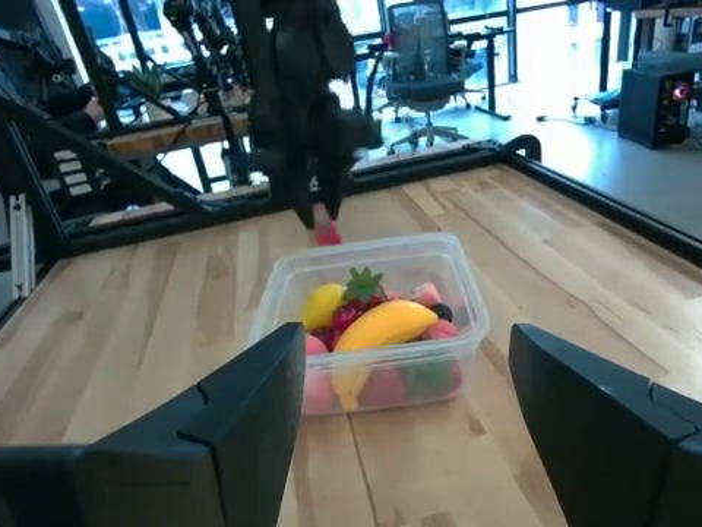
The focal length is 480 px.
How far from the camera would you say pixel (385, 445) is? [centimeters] Approx. 31.7 centimeters
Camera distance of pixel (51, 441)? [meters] Approx. 0.378 meters
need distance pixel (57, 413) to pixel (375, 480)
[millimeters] Approx. 285 millimeters
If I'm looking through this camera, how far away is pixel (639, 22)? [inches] Approx. 131.0 inches
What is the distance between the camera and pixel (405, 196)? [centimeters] Approx. 74.1 centimeters
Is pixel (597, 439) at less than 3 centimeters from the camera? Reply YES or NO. NO
